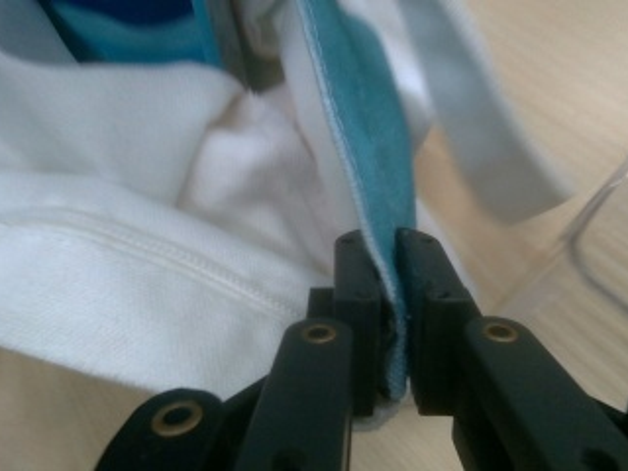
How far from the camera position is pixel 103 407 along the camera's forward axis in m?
0.153

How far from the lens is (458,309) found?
0.074 meters

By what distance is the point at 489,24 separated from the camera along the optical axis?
0.779 ft

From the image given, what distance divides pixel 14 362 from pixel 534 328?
0.195 m

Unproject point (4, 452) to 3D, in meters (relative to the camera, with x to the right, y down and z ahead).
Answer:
(-0.102, 0.072, 0.148)

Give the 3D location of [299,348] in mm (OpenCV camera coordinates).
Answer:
(-2, 18, 67)

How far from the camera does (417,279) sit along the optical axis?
0.269ft

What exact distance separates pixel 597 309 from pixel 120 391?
18.7 cm

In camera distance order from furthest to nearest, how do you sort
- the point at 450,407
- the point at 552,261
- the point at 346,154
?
the point at 552,261, the point at 346,154, the point at 450,407

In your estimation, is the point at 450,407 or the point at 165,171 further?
the point at 165,171

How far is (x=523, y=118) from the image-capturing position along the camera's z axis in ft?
0.687

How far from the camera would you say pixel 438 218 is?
183 mm

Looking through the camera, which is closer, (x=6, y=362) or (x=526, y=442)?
(x=526, y=442)

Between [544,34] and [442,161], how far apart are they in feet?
0.372

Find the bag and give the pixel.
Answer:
[104, 197]

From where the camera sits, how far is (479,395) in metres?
0.060

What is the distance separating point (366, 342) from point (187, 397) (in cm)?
3.2

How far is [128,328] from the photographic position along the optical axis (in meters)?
0.111
